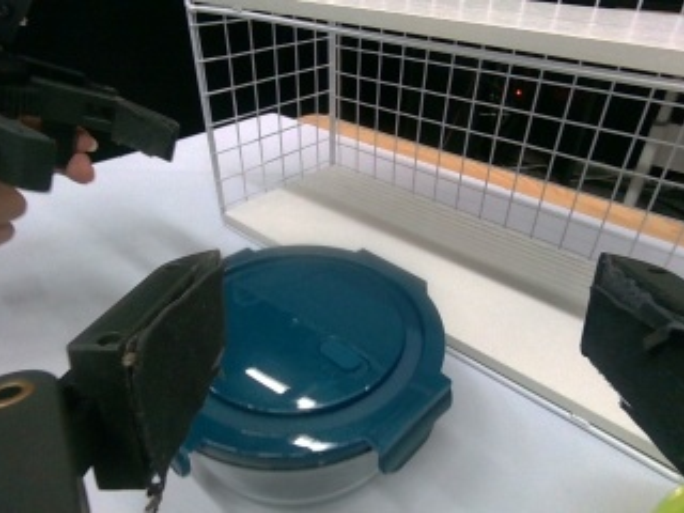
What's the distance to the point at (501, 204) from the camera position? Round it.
From the lens, the point at (501, 204) is about 47 cm away.
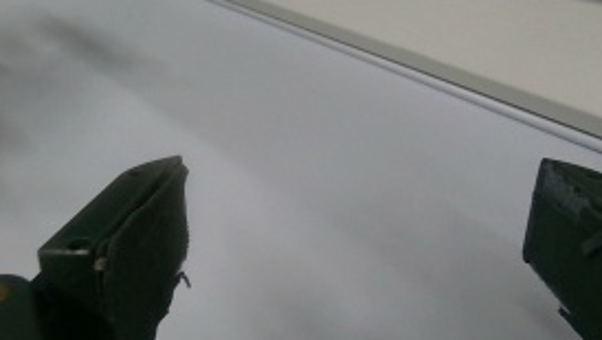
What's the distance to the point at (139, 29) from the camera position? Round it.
From the lens, the point at (139, 29) is about 31 cm away.
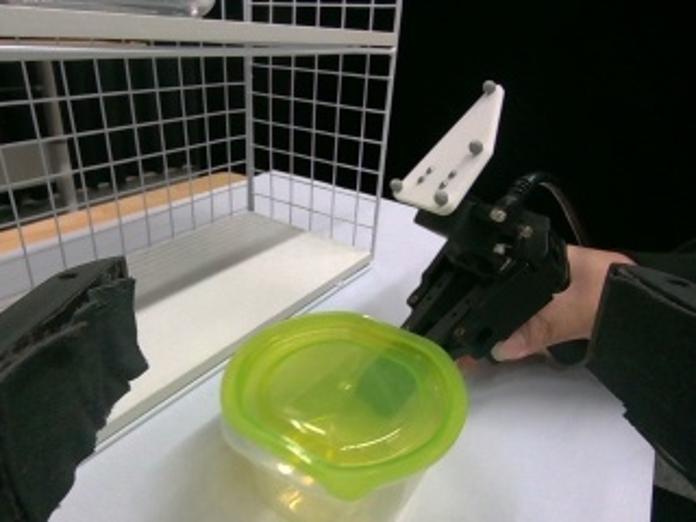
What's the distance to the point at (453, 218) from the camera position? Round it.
From the lens, the point at (453, 218) is about 26 cm away.
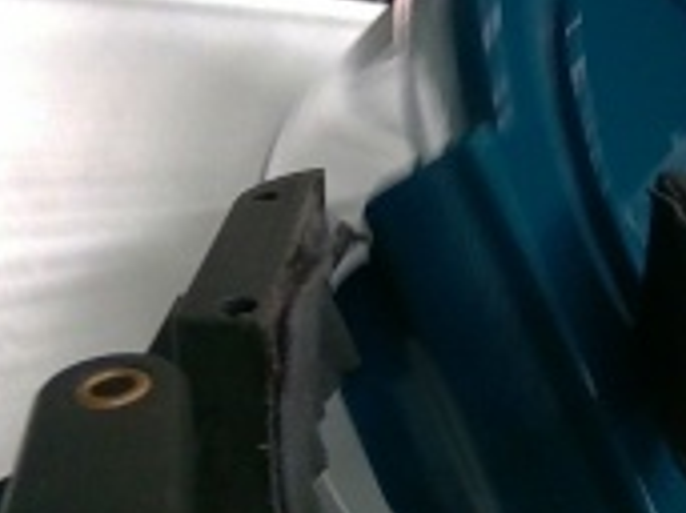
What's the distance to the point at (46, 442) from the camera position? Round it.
From the lens, the point at (46, 442) is about 6 cm away.
